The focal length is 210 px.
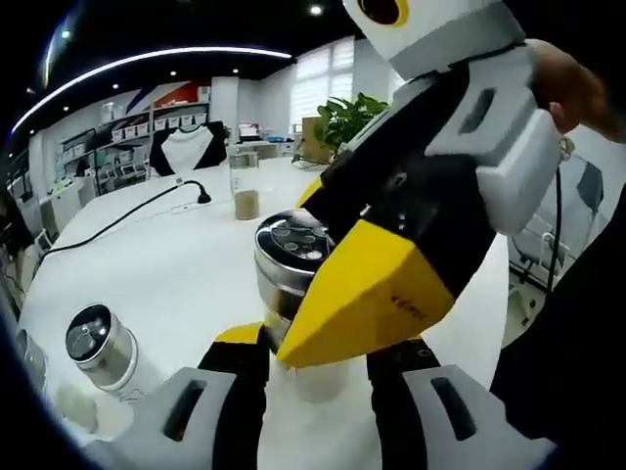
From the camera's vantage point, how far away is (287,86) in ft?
11.697

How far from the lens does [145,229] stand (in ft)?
0.996

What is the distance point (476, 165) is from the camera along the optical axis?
0.029 metres

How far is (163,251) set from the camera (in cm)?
25.2

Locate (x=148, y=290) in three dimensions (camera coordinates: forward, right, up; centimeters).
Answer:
(17.8, -20.8, -6.9)

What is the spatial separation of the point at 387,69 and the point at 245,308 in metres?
2.936

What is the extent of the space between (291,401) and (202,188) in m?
0.464

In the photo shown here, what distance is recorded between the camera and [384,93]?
209.4 centimetres

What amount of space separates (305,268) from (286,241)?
0.015 m

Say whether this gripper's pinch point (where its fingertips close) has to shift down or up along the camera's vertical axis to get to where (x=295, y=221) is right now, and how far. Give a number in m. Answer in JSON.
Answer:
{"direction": "up", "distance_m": 0.055}

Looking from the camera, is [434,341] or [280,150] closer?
[434,341]

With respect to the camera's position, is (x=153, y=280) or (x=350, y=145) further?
(x=153, y=280)

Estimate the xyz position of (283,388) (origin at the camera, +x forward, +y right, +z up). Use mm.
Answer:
(117, -27, -112)

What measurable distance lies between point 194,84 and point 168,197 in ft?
15.876

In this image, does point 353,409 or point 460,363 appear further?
point 460,363

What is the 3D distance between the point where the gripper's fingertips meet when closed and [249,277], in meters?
0.130

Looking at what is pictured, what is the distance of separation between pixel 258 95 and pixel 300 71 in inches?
64.22

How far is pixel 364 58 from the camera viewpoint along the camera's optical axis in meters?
2.085

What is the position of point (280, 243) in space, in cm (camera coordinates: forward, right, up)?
(7.2, -1.4, -0.3)

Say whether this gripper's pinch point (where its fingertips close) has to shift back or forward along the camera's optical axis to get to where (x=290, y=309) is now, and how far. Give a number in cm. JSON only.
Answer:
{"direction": "back", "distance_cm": 5.6}

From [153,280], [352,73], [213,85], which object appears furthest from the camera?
[213,85]

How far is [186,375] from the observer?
4.6cm

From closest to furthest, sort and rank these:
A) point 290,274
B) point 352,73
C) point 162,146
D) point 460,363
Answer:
1. point 290,274
2. point 460,363
3. point 162,146
4. point 352,73

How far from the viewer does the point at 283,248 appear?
7.0cm

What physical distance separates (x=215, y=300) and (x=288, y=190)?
1.359ft

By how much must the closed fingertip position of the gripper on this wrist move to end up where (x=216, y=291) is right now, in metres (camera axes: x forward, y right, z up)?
(0.076, -0.111, -0.013)

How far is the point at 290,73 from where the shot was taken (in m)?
3.367
